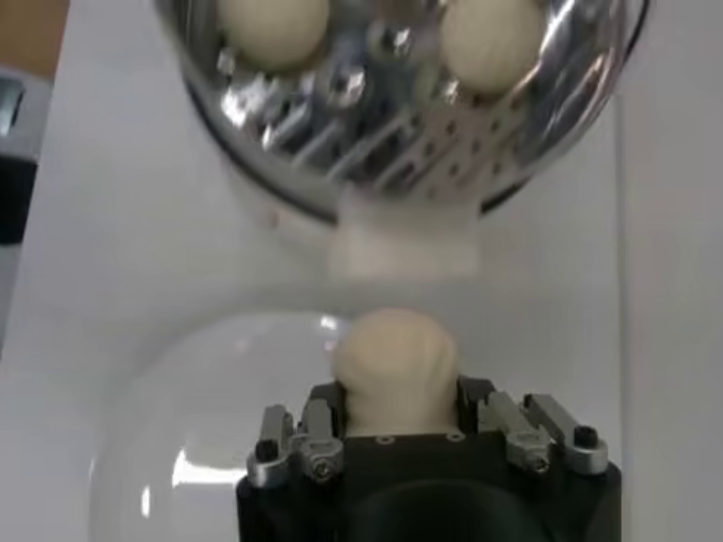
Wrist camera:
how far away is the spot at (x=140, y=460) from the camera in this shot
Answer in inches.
Roughly 16.5 in from the viewpoint.
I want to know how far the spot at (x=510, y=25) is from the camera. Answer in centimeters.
Approximately 32.8 cm.
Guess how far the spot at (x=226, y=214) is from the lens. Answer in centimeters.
Depth: 47.7 cm.
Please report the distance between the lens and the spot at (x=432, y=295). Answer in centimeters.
Approximately 49.7 cm.
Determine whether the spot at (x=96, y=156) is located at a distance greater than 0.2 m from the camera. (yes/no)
Yes
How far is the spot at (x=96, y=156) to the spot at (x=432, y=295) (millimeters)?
Straight line: 350 mm.
